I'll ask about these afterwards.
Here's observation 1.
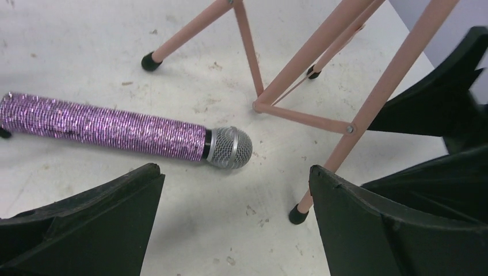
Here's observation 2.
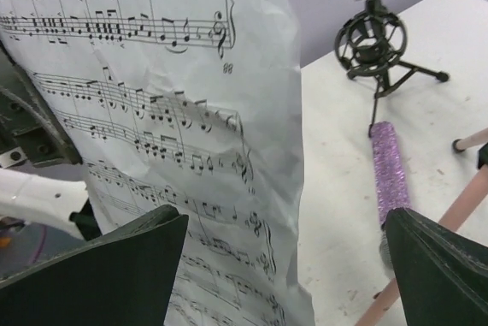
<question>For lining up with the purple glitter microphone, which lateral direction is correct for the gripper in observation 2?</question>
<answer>right</answer>
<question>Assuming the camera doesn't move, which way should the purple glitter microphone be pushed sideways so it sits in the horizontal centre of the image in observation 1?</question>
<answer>right</answer>
